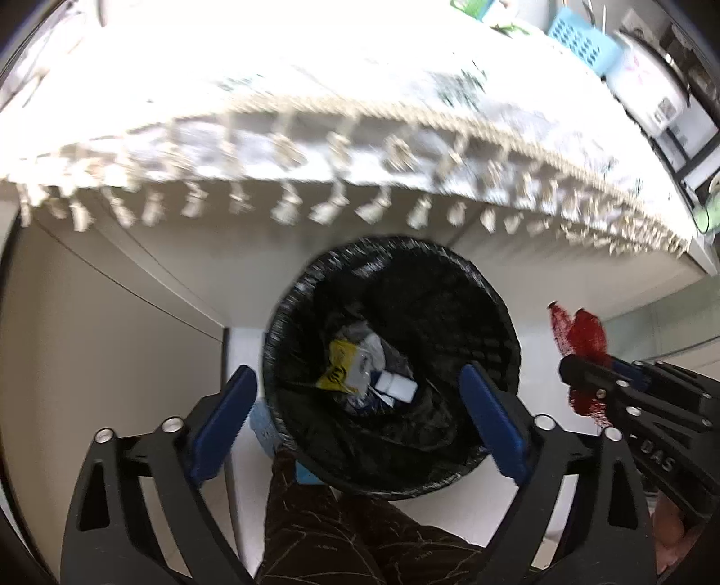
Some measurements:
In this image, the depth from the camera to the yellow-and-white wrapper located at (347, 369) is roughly 0.475m.
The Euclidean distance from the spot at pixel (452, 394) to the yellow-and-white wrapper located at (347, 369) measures 0.191m.
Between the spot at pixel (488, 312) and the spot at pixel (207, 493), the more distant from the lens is the spot at pixel (207, 493).
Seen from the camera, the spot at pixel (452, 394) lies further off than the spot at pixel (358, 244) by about 0.078m.
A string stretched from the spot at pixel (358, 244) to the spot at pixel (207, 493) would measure 0.718m.
